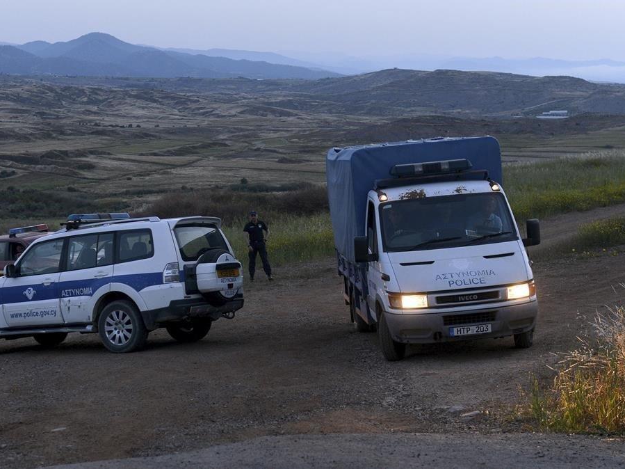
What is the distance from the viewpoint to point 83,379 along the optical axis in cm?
1081

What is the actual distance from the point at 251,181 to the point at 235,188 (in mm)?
6817

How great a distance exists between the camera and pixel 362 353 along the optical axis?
12558mm

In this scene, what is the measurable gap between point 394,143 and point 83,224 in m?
4.68

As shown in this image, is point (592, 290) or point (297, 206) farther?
point (297, 206)

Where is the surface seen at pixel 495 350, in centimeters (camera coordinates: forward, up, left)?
(1197, -147, -232)

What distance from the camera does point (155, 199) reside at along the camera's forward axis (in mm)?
51942

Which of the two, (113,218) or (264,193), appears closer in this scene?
(113,218)

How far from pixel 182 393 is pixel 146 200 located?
142 ft

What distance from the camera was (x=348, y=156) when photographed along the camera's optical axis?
42.2 ft

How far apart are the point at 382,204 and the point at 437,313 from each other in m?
1.75

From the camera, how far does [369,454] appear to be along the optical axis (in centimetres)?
709

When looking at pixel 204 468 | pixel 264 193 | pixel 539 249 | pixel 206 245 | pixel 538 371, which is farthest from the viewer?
pixel 264 193

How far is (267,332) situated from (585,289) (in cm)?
593

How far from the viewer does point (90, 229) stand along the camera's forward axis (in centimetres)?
1317

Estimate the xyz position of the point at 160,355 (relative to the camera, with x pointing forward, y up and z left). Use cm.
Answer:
(1255, -164, 206)

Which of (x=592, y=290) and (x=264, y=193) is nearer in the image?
(x=592, y=290)

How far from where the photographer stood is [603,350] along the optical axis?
9466mm

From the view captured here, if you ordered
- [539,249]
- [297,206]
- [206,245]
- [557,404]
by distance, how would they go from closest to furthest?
[557,404], [206,245], [539,249], [297,206]

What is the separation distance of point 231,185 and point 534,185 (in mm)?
26138

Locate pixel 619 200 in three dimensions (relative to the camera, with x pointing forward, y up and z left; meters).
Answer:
(31.55, 1.12, -10.22)

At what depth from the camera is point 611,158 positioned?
45494mm

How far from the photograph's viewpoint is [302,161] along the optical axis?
7960cm
